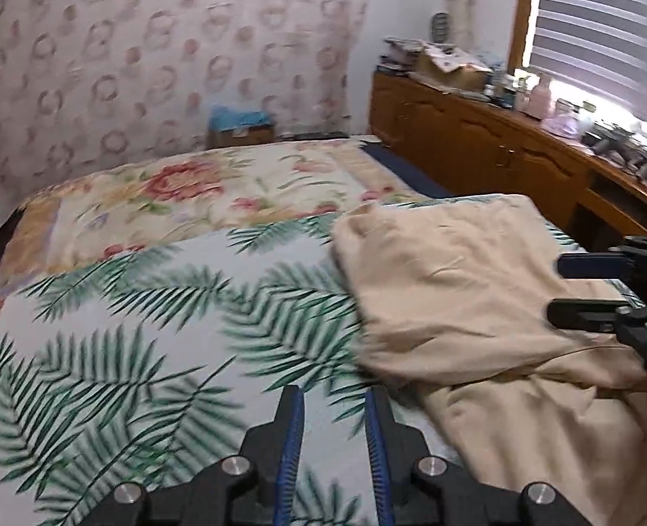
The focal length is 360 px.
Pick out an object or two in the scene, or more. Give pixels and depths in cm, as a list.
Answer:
- floral quilt (199, 195): 103.2 cm
- wooden dresser (487, 142): 144.8 cm

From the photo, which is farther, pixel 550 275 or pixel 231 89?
pixel 231 89

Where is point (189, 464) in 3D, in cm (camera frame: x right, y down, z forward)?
(-7.7, 11.1, 17.1)

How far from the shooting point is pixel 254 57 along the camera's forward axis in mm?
1754

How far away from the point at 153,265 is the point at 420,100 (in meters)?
1.860

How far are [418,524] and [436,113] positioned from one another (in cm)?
193.2

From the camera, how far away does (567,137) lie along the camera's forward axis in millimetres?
1194

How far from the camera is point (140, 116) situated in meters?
1.652

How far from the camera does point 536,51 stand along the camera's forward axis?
57.71 inches

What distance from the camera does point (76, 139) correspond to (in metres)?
1.531

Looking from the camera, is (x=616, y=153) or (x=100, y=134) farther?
(x=100, y=134)

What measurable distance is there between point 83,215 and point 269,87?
4.407ft

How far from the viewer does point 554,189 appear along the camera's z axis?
46.70 inches

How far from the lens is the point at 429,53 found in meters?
1.615

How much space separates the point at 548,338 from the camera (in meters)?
0.222

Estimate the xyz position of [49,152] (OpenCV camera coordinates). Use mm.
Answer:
(-1477, -644, 1479)

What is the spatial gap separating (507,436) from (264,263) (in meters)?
0.242

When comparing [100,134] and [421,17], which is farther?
[421,17]
